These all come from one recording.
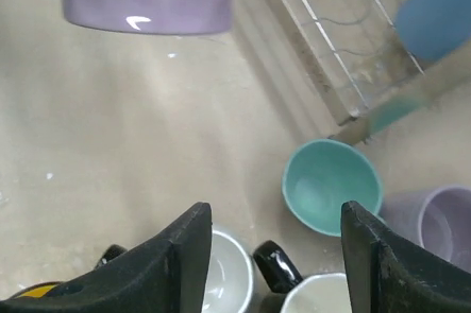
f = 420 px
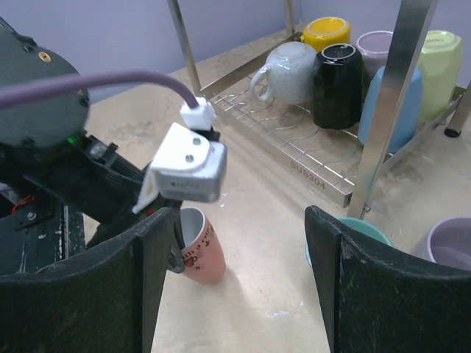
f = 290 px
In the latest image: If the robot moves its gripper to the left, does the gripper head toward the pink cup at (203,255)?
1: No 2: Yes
2
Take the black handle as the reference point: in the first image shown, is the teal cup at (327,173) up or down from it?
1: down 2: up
2
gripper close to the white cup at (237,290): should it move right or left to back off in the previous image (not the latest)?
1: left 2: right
2
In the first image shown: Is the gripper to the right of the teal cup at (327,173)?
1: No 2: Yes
1
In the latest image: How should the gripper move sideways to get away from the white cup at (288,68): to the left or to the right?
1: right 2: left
2
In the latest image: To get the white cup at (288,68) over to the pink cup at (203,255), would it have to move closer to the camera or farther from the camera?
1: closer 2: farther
1
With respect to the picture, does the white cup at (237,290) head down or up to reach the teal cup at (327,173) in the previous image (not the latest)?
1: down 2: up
2
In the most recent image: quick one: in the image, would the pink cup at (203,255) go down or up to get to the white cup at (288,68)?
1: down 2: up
2
